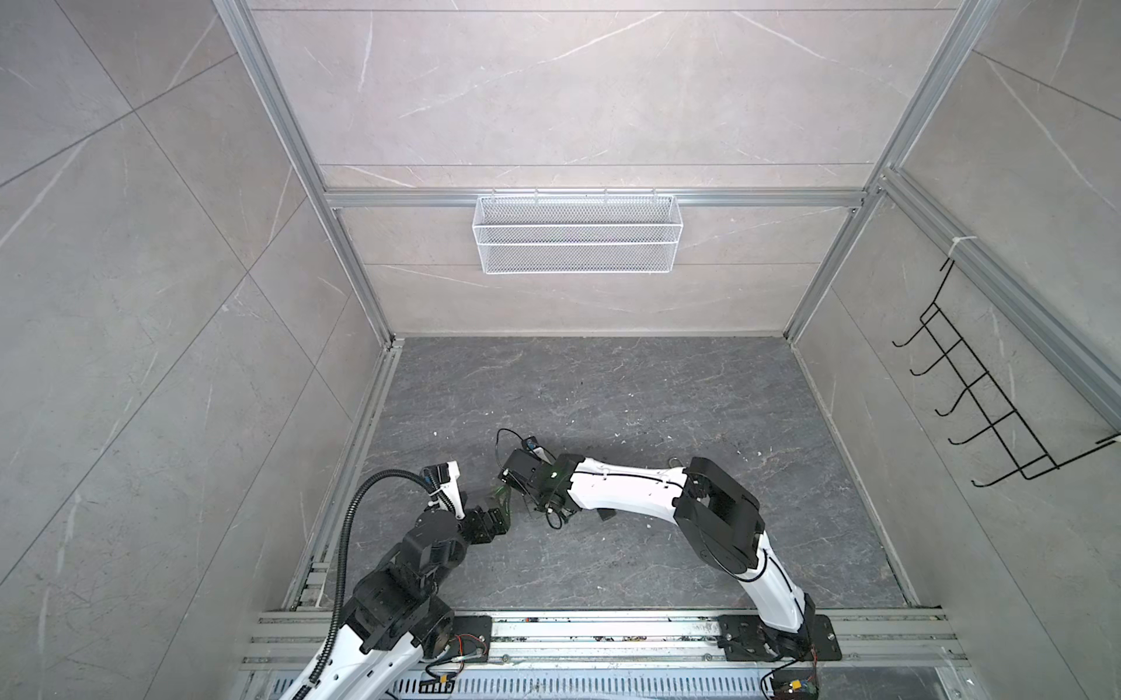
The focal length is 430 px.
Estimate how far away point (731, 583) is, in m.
0.817
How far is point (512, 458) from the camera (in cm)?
71.2
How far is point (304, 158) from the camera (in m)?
0.855
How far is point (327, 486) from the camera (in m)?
0.992
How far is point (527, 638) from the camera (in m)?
0.764
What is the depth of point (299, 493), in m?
0.890
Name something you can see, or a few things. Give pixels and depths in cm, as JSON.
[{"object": "white wire mesh basket", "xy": [515, 240], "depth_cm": 102.3}]
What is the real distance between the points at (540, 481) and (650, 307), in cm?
67.1
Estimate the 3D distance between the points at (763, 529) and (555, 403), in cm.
60.5
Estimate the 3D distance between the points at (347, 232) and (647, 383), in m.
0.826
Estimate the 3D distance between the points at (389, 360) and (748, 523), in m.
1.027
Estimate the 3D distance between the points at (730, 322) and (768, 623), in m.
0.819
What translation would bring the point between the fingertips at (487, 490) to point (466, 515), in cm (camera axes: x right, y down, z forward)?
-1.2, 0.9, -10.7
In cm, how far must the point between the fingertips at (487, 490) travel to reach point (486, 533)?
11.1
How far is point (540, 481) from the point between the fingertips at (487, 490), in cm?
12.7
